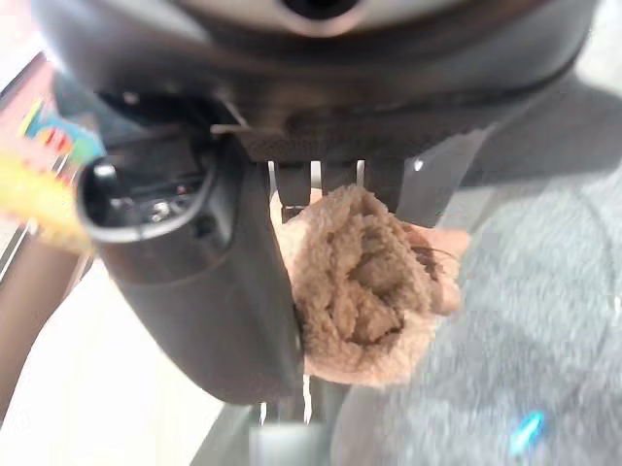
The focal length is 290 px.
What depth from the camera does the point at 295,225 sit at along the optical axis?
9.2 cm

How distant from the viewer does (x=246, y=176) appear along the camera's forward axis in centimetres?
6.7

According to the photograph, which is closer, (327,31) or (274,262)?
(327,31)

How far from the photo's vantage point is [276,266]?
0.263 feet

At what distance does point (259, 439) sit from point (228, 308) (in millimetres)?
134

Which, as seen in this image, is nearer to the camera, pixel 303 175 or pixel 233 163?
pixel 233 163

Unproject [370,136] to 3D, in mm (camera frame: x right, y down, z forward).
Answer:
(13, -23, 63)

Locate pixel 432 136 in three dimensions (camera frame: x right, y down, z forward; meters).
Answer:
(0.026, -0.022, 0.061)

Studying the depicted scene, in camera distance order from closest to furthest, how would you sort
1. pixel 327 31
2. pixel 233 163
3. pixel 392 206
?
pixel 327 31, pixel 233 163, pixel 392 206

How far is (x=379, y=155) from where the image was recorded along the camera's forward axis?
0.074 m

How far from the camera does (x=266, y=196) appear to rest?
0.079 meters

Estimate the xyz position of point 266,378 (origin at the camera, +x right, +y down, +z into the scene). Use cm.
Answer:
(-1.2, 3.8, 8.2)

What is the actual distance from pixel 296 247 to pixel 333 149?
3.0 cm

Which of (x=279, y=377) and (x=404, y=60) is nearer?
(x=404, y=60)

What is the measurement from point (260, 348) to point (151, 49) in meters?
0.069

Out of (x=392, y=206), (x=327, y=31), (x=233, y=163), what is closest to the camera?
(x=327, y=31)

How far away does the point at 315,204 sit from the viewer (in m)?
0.094

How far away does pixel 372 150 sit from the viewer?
7.1cm

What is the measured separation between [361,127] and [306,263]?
0.040 meters

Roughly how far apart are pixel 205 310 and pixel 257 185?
1.25 inches

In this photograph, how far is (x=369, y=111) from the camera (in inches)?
2.13

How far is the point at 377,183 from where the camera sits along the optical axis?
0.342 feet

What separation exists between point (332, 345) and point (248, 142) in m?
0.057
